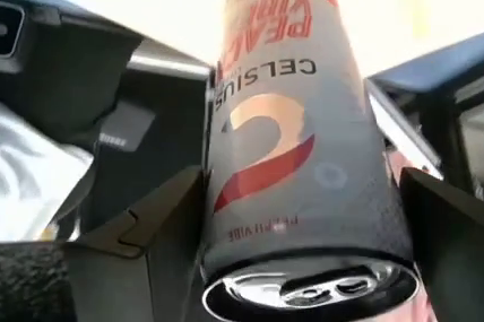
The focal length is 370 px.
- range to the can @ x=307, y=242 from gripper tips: 3.4 centimeters
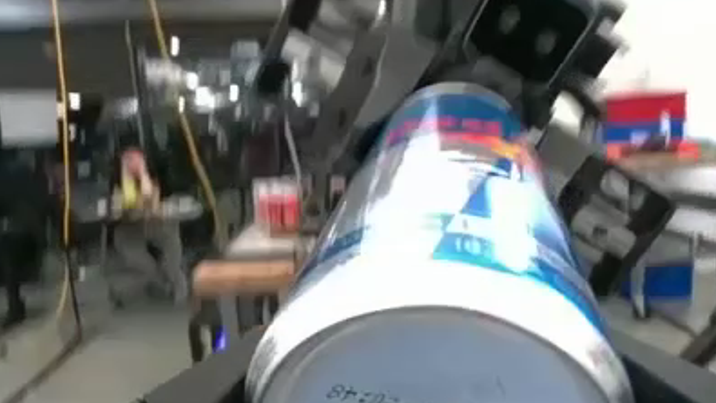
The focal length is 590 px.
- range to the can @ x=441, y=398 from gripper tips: 3.2 centimeters
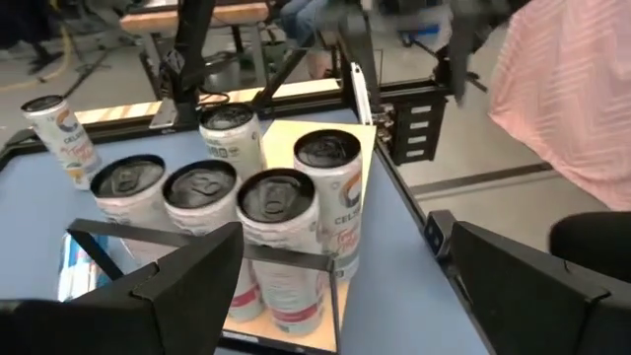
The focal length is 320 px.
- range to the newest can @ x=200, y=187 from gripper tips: 15.1 centimeters
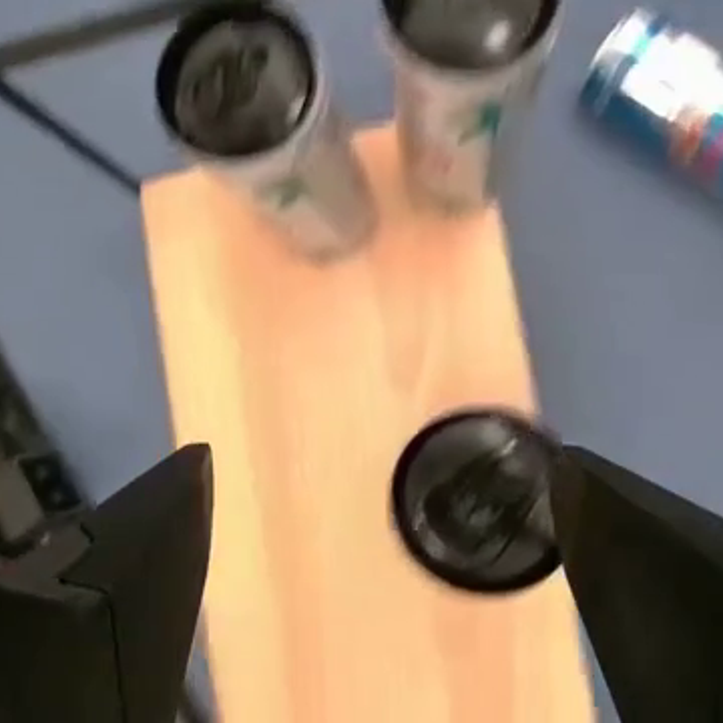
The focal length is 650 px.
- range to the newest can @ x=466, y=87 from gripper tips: 15.4 centimeters
